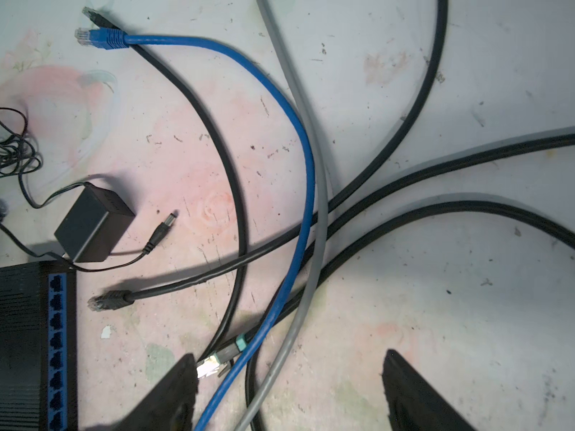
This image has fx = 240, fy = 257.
If a gripper meant to grasp the leftmost of the black network plug seen at [110, 301] or the teal-collared plug seen at [225, 352] in the image slipped onto the other one, which did it end up grasping? Answer: the teal-collared plug
Cutting the photo along a vertical line between the teal-collared plug seen at [225, 352] and the black network plug seen at [110, 301], which half, right or left, would the black network plug seen at [110, 301] end up in? Answer: left
